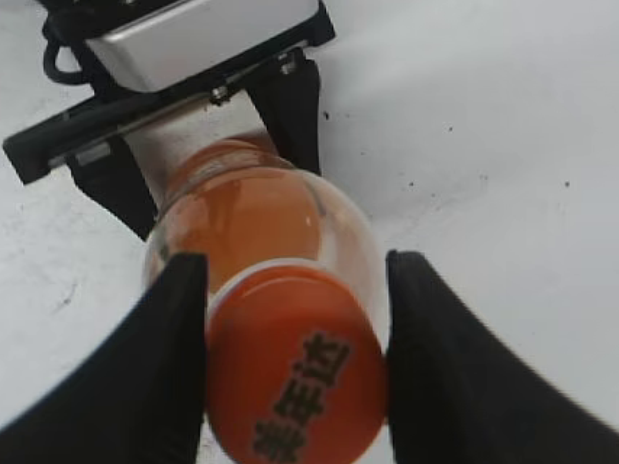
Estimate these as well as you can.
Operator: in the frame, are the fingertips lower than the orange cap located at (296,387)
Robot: No.
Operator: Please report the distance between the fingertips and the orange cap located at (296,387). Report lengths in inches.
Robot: 0.6 inches away.
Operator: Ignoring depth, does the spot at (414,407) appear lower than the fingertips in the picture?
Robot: Yes.
